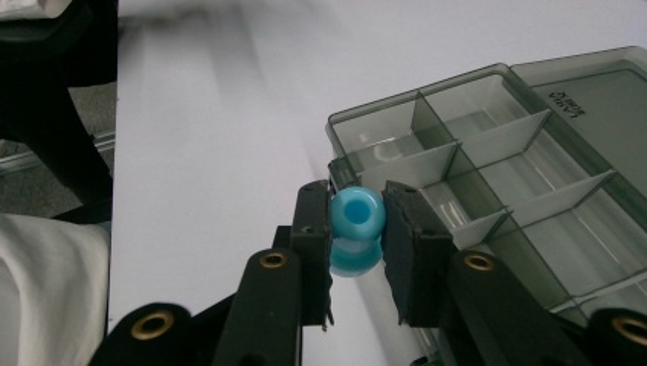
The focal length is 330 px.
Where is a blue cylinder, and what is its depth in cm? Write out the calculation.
Position in the image: (357, 212)
Opposite edges: (357, 186), (357, 275)
Apparent size = 275 - 186 = 89 px
Physical size: about 2.8 cm
Depth = focal length * physical size / apparent size = 330 * 2.8 / 89 = 10.4 cm
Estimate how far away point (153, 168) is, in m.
0.259
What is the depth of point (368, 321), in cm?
18.5
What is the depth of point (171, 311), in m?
0.059
